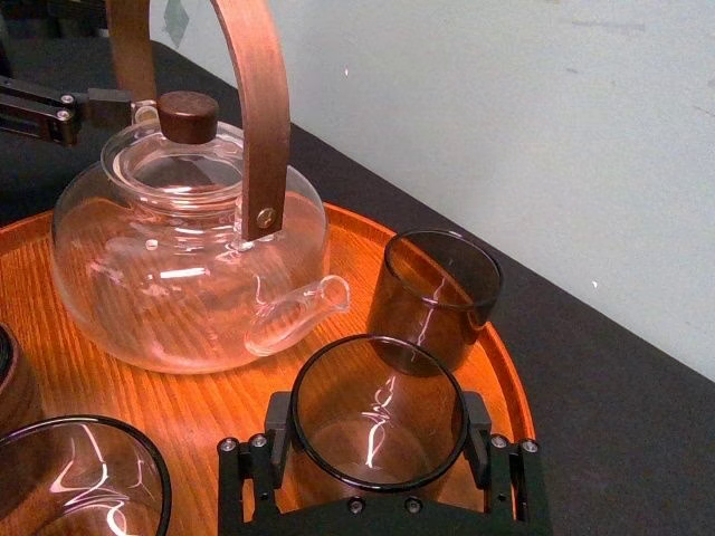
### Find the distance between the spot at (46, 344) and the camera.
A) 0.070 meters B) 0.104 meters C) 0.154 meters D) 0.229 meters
D) 0.229 meters

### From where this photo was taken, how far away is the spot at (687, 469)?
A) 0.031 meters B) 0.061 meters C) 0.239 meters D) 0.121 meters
C) 0.239 meters

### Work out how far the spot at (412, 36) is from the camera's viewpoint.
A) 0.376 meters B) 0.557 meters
A) 0.376 meters

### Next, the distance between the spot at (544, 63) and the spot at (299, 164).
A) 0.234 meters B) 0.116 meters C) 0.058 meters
A) 0.234 meters

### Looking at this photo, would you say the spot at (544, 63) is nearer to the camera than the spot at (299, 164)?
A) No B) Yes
B) Yes

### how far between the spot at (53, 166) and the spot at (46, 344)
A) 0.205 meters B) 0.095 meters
A) 0.205 meters

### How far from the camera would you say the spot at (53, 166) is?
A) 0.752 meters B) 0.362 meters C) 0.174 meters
B) 0.362 meters

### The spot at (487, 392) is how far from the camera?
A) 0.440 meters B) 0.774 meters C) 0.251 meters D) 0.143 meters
C) 0.251 meters

